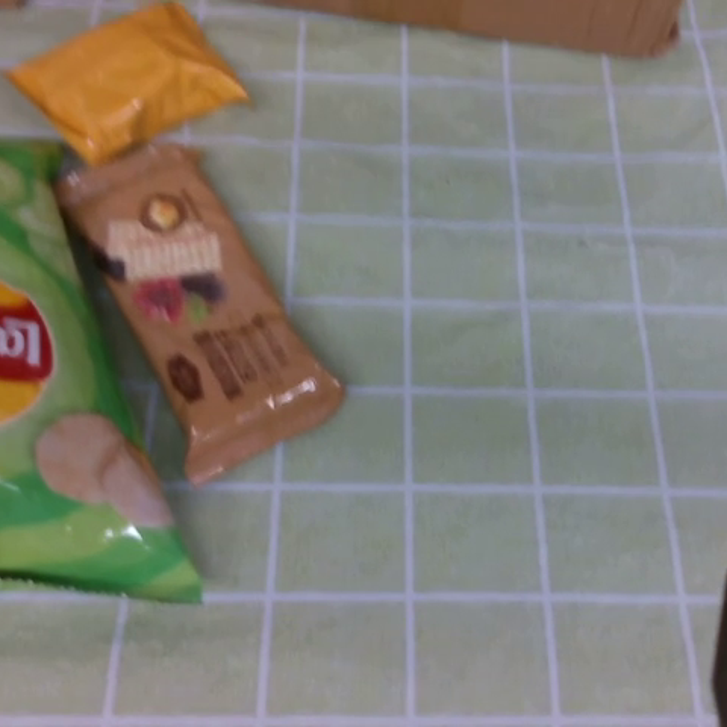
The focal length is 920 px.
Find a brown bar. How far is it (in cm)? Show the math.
Position in the image: (193, 311)
Opposite edges: (132, 328), (261, 268)
Size in the image = sqrt((261 - 132)**2 + (328 - 268)**2) = 142 px
True size ~ 5.3 cm
Depth = focal length * true size / size in the image = 920 * 5.3 / 142 = 34.3 cm
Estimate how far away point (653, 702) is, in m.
0.31
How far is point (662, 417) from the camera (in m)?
0.36
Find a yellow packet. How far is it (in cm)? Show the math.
Position in the image: (126, 78)
Opposite edges: (48, 117), (212, 46)
Size in the image = sqrt((212 - 48)**2 + (117 - 46)**2) = 179 px
True size ~ 7.7 cm
Depth = focal length * true size / size in the image = 920 * 7.7 / 179 = 39.6 cm
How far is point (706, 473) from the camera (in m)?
0.35
